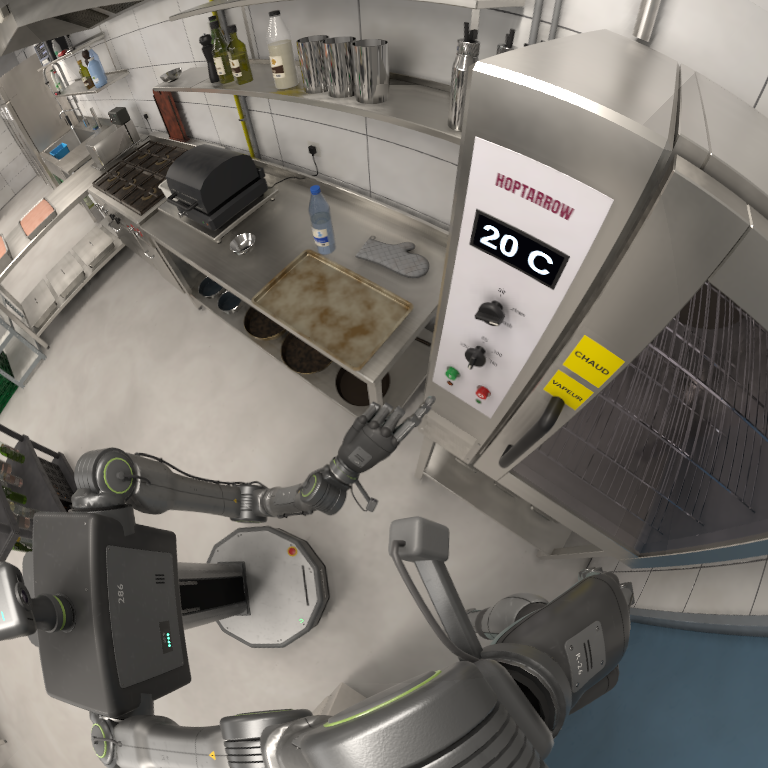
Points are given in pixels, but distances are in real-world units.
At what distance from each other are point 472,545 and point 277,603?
0.985 meters

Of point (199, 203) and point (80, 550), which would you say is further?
point (199, 203)

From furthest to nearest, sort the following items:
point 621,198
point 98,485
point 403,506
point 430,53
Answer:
point 403,506 → point 430,53 → point 98,485 → point 621,198

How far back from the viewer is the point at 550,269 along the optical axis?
0.396m

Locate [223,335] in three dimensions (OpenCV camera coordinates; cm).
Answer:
(-106.3, -32.1, 236.2)

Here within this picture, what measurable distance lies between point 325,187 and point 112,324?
208.4 centimetres

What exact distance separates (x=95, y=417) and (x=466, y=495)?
2.446 meters

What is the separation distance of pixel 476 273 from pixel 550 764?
5.326ft

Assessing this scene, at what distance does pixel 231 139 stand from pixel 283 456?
1.893 m

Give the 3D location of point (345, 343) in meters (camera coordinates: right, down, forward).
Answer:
(-0.135, -0.142, 1.326)

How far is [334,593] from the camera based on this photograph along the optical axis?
1686mm

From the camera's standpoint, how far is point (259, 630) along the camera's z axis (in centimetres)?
138.1

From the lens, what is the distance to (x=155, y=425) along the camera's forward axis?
209.2 centimetres

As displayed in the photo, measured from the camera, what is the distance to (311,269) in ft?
4.876

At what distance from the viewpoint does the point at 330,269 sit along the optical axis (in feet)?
4.863

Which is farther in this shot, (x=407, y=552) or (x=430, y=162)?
(x=430, y=162)

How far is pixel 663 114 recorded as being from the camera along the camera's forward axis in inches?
9.18

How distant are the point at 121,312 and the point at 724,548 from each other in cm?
356.1

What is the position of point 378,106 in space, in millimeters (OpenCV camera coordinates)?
(-16, -802, 900)

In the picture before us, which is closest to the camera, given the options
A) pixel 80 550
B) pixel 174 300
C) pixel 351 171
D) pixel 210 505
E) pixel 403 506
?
pixel 80 550

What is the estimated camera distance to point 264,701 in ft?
4.631

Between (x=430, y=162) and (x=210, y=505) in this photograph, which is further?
(x=430, y=162)

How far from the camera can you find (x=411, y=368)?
2.003 meters
